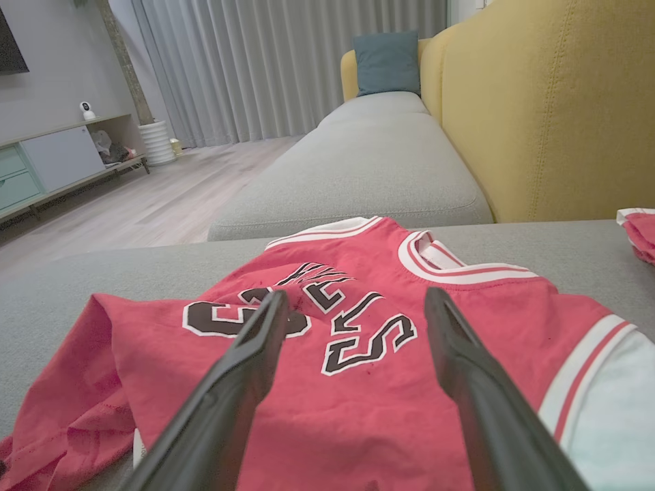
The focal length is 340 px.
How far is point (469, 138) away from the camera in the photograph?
2.706 ft

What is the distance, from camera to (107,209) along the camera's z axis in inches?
87.79

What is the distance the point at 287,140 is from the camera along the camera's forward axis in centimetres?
357.4

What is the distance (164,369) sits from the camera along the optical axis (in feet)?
0.61

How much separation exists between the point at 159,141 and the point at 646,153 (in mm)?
3584

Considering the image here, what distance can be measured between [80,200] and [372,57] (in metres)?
2.36

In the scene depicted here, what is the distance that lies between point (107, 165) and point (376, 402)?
3.10 meters

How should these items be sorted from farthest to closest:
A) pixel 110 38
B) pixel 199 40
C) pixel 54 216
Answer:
pixel 199 40 → pixel 110 38 → pixel 54 216

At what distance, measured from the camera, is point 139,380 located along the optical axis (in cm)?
18.9

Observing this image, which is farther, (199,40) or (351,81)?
(199,40)

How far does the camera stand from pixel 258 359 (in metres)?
0.08

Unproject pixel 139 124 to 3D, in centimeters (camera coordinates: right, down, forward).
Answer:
(-173.1, -111.3, 329.9)

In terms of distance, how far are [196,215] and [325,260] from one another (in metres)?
1.65

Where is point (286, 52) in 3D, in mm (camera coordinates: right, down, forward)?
(-394, -1868, 3441)

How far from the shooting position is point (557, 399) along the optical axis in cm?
17.4

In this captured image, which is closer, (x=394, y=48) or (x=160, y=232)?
(x=160, y=232)

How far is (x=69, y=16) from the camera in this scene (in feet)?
9.18

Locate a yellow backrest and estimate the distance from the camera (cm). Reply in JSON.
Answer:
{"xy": [597, 102], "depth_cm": 40.8}
